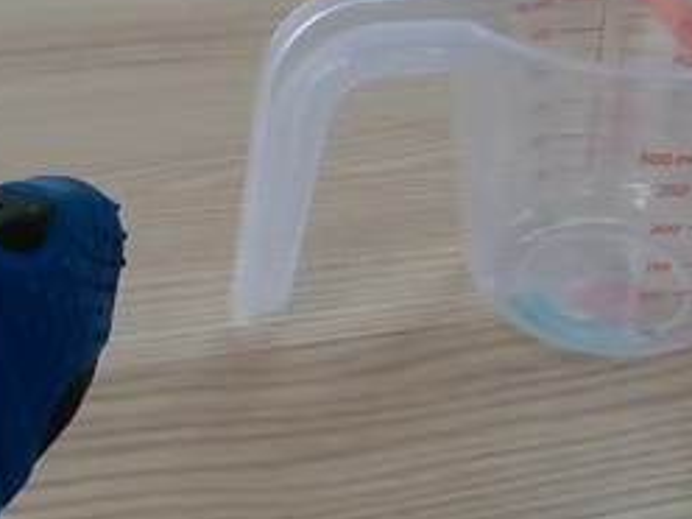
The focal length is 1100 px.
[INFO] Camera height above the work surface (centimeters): 17.5
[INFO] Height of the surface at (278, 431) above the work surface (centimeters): 0.0
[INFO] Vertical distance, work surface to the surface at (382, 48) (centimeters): 7.7
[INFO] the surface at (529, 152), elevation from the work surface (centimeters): 6.1
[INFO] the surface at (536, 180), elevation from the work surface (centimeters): 5.4
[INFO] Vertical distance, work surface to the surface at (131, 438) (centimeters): 0.0
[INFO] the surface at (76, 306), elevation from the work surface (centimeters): 11.0
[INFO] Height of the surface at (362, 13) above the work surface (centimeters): 8.0
